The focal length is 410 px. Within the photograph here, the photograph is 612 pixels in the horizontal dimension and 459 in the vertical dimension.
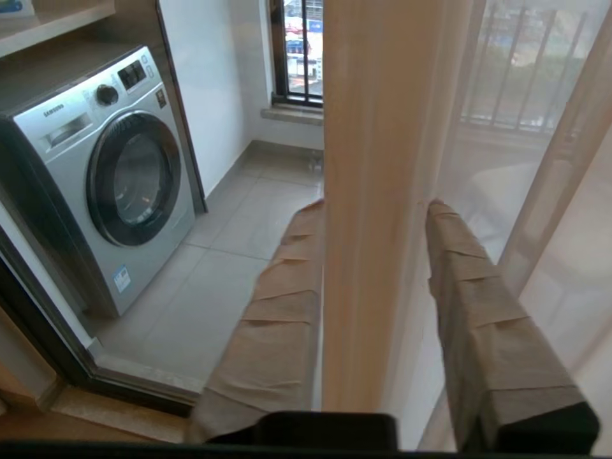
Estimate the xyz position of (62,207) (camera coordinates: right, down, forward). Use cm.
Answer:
(-68.8, -6.2, 124.4)

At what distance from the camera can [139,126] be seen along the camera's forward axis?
1425mm

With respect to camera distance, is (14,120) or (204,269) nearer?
(14,120)

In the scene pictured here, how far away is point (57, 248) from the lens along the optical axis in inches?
52.03

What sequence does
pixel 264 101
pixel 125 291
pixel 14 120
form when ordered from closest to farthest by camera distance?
pixel 14 120, pixel 125 291, pixel 264 101

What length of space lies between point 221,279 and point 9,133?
86.6cm

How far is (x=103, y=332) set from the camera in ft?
5.107

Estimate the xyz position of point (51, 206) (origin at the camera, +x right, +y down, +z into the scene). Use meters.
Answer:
(-0.711, -0.063, 1.229)

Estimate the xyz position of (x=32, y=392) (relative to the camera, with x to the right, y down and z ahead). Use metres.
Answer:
(-0.809, 0.486, 1.300)

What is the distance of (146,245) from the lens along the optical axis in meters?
1.614

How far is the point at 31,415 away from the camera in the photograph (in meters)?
1.356

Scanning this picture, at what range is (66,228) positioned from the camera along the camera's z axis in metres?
1.280

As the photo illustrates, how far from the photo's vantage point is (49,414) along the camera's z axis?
135.4 cm

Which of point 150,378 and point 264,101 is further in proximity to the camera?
point 264,101

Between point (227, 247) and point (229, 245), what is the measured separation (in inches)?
0.49

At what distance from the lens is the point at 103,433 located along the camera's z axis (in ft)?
4.190

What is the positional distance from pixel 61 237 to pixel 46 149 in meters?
0.280

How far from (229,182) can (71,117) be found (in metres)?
0.983

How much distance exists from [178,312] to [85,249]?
0.421m

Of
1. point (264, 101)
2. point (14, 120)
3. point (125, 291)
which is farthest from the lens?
point (264, 101)

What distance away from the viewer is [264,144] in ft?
7.492

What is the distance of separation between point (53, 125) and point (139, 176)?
0.357 meters

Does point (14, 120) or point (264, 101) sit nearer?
point (14, 120)
